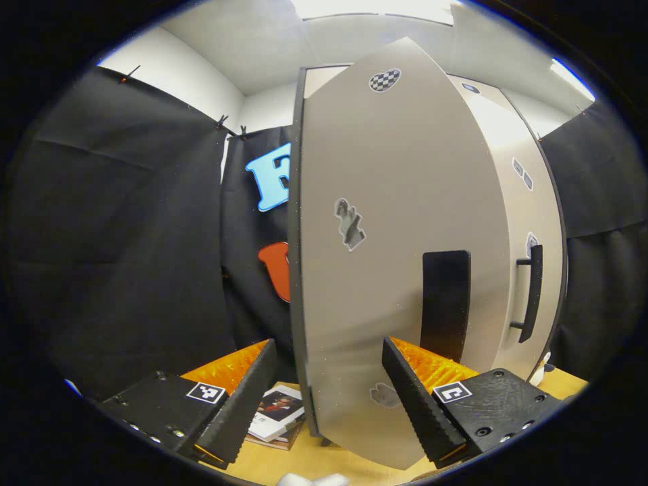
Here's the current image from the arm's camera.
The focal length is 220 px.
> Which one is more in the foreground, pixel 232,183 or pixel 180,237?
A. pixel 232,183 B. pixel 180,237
B. pixel 180,237
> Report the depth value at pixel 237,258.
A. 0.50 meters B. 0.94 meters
B. 0.94 meters
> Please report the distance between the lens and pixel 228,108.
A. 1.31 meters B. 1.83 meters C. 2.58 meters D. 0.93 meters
A. 1.31 meters
